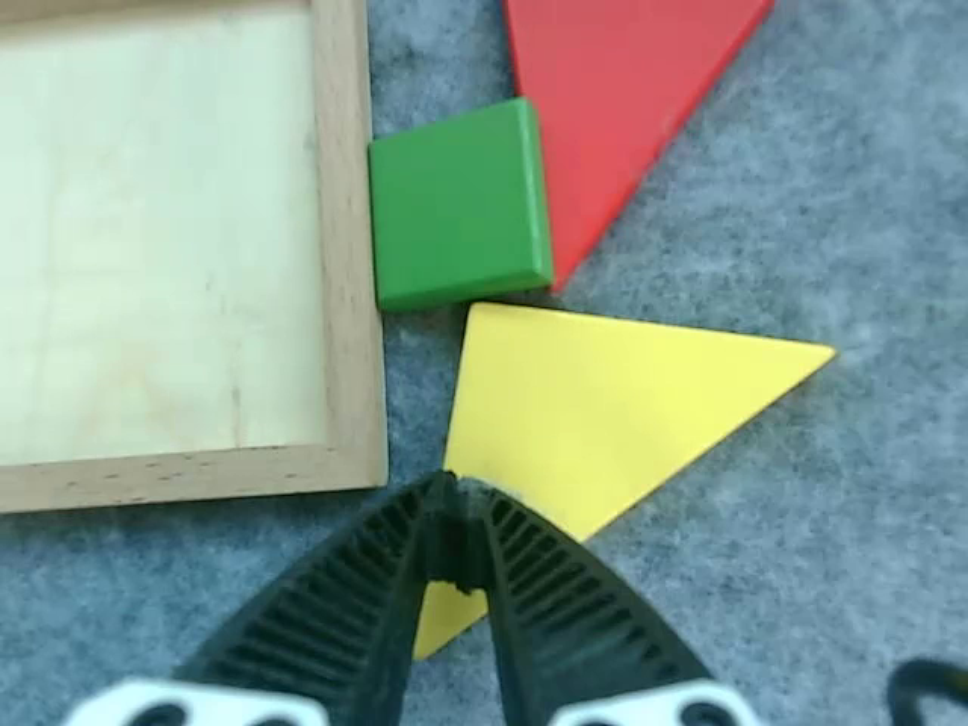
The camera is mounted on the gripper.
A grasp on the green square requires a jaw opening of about 0.035 m.
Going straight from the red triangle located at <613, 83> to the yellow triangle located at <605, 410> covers 0.065 m.
